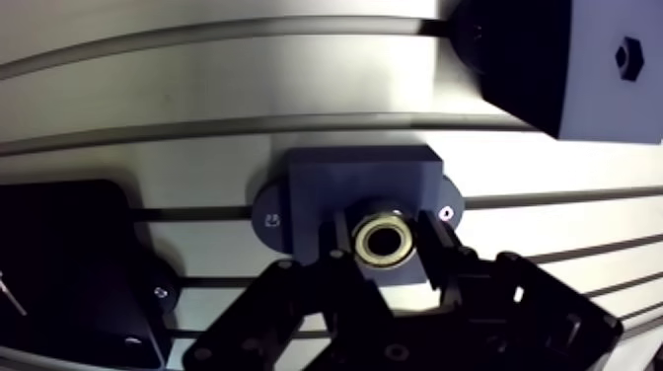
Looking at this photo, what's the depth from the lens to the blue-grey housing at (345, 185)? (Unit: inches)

7.1

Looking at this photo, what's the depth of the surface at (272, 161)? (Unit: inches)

7.8

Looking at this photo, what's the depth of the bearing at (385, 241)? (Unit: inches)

7.1

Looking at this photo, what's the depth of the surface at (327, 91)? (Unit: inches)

7.2

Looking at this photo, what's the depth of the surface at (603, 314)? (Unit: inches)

3.6

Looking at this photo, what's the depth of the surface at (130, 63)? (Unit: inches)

6.8

